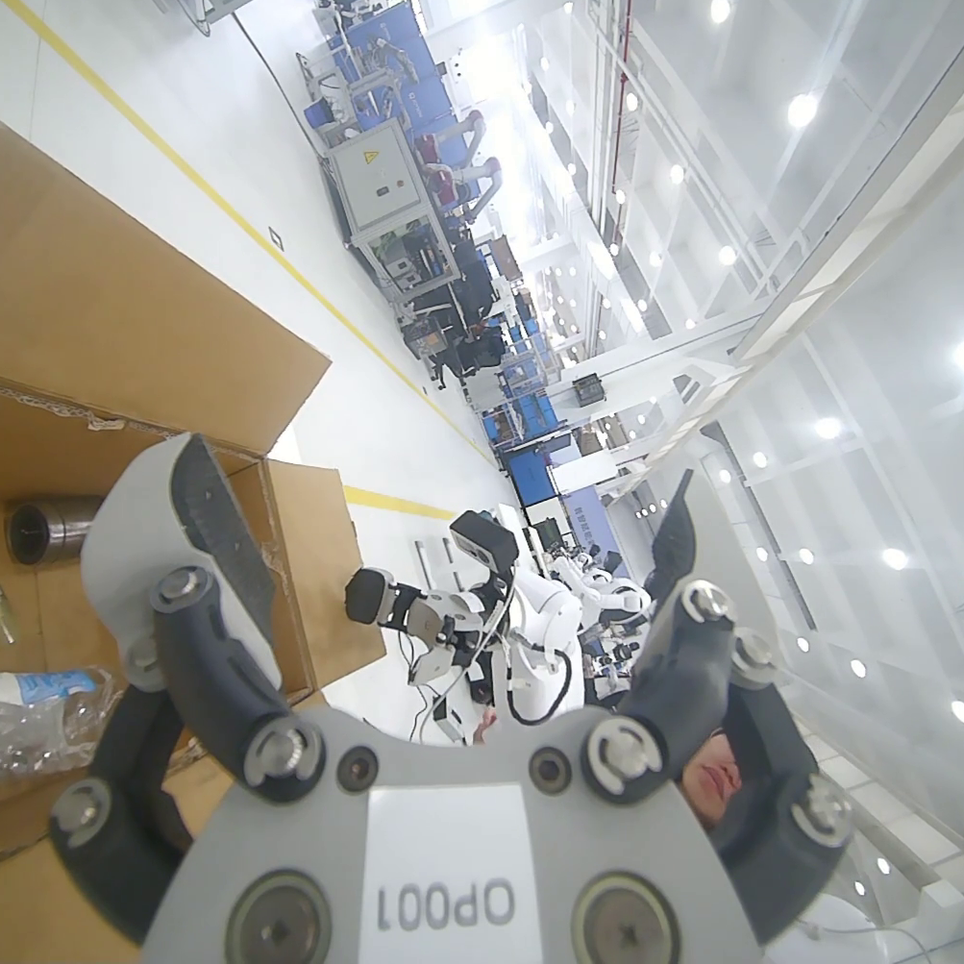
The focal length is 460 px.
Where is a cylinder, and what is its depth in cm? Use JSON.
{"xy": [50, 530], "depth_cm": 34.6}
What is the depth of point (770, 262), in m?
5.863
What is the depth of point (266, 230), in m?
2.642
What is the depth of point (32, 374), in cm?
24.3
